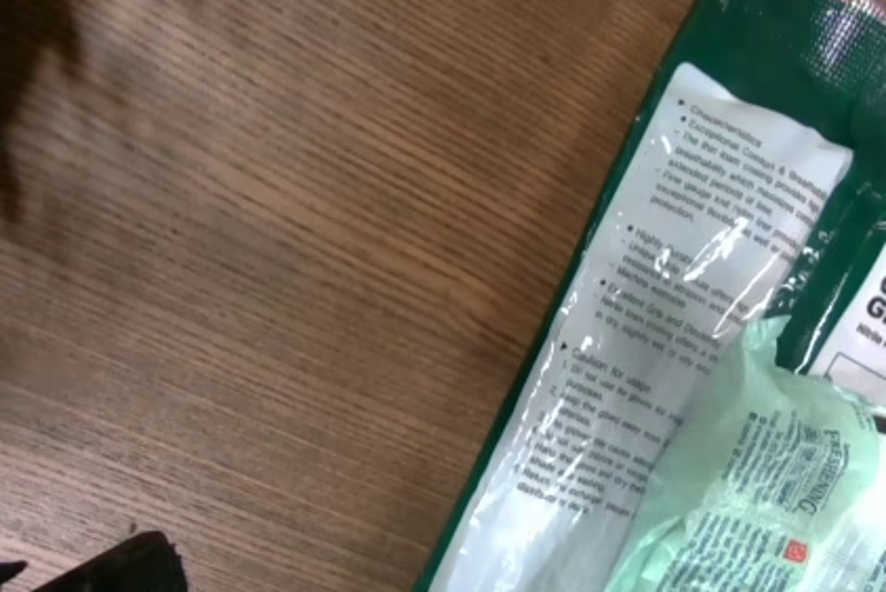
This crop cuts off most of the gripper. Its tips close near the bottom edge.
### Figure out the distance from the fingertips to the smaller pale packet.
79 millimeters

